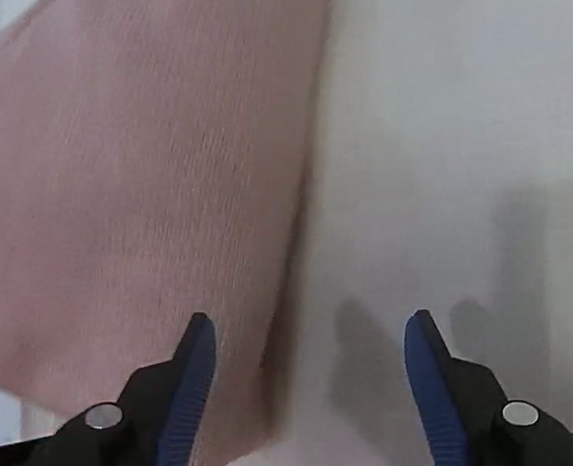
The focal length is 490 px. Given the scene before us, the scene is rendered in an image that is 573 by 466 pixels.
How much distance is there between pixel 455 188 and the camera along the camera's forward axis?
142mm

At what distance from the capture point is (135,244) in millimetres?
170

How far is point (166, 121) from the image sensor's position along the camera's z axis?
0.535 ft

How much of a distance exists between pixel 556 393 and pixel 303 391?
0.307ft

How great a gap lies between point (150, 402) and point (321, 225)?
10.5cm

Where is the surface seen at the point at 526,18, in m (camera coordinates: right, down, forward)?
(0.076, -0.067, 0.128)

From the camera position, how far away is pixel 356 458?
0.156 metres

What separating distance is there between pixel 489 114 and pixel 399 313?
0.070m

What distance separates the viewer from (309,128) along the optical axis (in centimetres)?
18.5

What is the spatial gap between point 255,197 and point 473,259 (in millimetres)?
77

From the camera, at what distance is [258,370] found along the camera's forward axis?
191 millimetres

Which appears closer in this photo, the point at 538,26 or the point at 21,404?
the point at 538,26

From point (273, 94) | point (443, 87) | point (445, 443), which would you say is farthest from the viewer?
point (273, 94)

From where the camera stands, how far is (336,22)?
7.13 inches

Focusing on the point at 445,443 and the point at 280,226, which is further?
the point at 280,226

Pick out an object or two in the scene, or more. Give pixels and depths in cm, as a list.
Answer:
- sweater [134, 149]: 16.5 cm

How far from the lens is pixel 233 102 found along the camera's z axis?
0.165 meters

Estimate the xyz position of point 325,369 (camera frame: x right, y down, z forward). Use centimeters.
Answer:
(1.4, 5.0, 17.1)
